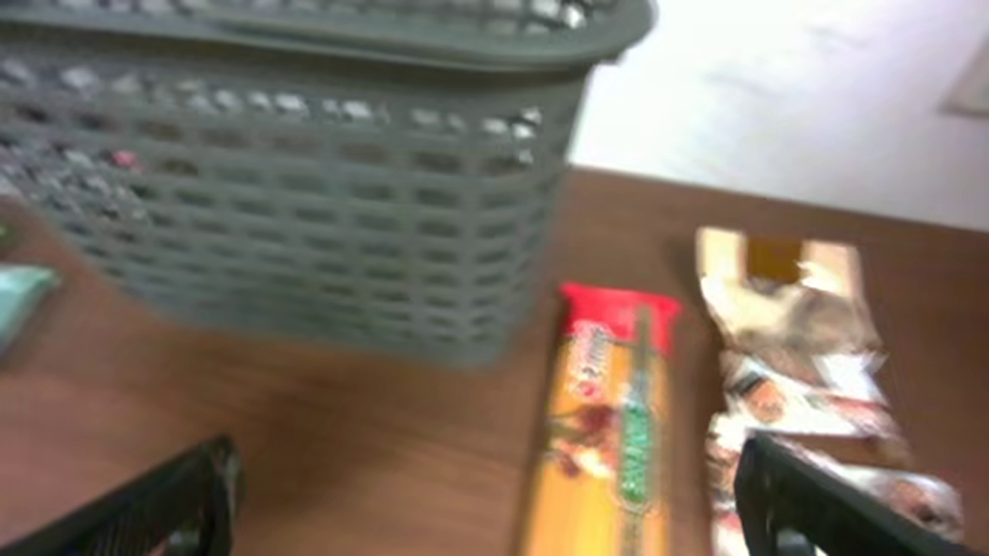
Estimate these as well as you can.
Robot self-check: advance 30cm in gripper direction; still short of the basket at (286,155)? (Y/N) N
How should I move, left or right, to get my gripper in line with the basket at (286,155)? left
Which one, up or down in the camera frame, makes the tool point straight at the basket at (286,155)? up
